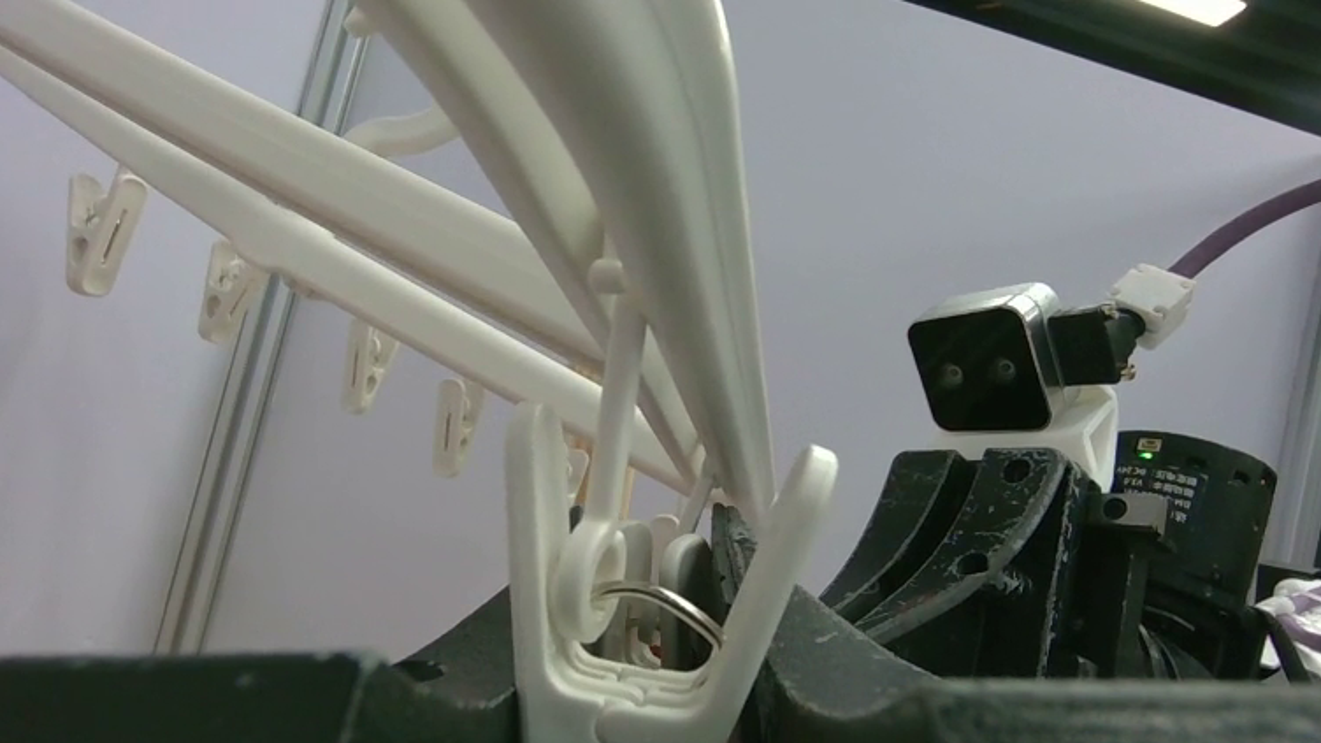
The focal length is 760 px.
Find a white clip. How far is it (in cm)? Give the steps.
Pixel: (102, 211)
Edges: (100, 296), (107, 191)
Span in pixels = sqrt((107 - 100)**2 + (296 - 191)**2) = 105 px
Real span ~ 3.5 cm
Depth = focal length * real span / span in pixels = 760 * 3.5 / 105 = 25.3 cm
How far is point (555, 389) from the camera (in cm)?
19.0
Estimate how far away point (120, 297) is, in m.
0.48
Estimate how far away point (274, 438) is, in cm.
66.2
